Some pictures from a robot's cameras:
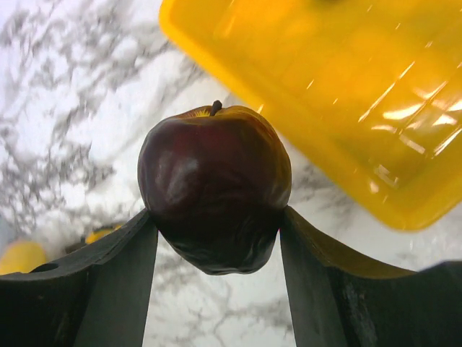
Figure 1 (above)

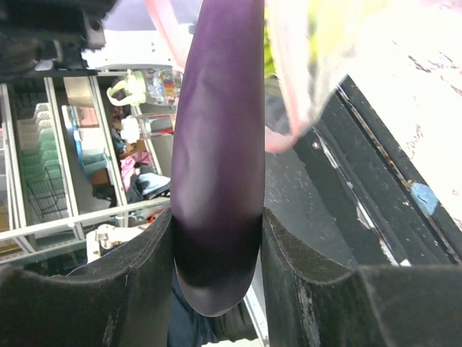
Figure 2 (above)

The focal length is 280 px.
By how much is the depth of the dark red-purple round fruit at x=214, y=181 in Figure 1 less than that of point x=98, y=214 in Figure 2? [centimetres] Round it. 175
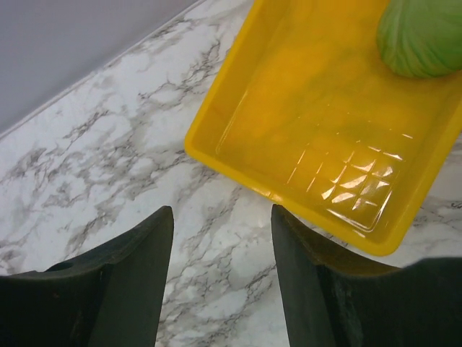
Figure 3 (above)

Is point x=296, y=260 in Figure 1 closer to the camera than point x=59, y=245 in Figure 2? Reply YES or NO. YES
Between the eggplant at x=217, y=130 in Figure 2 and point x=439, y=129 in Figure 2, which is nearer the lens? eggplant at x=217, y=130 in Figure 2
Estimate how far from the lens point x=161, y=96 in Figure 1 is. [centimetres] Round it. 31
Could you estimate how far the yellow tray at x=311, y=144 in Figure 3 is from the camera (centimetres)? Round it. 35
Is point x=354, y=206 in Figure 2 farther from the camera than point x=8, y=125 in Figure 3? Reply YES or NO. NO
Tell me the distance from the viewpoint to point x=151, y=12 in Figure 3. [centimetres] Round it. 43
